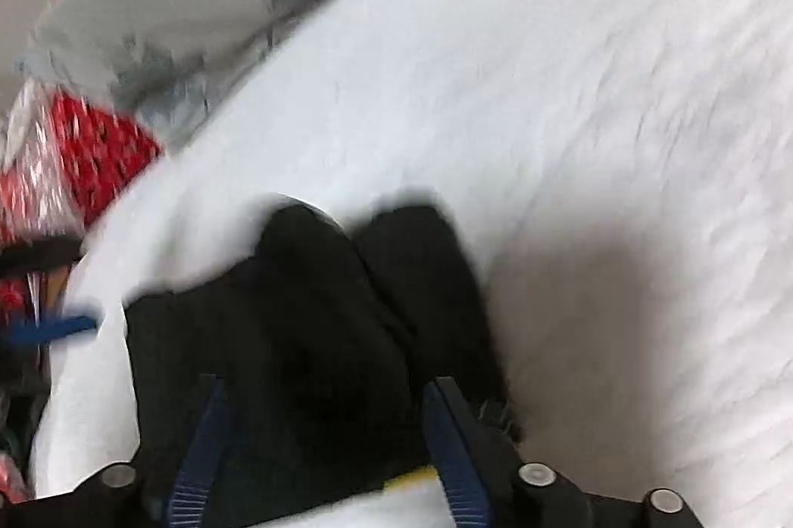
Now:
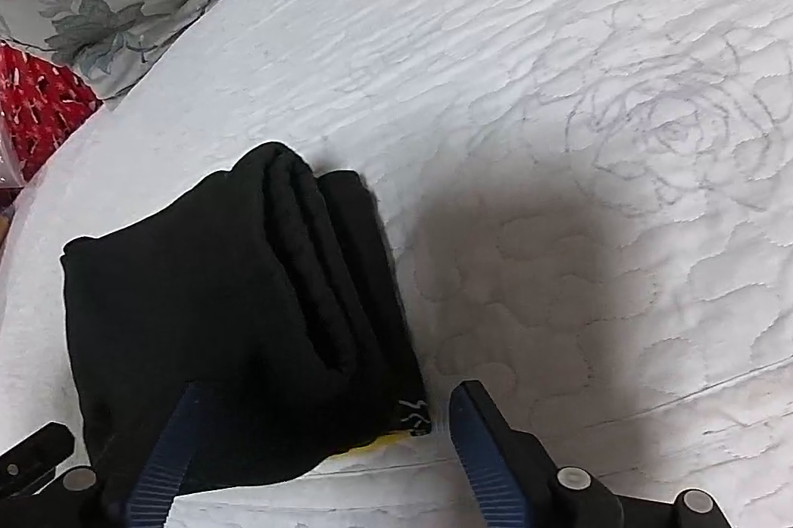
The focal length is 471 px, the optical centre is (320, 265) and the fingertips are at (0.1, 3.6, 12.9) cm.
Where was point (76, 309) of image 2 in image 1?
[141, 353]
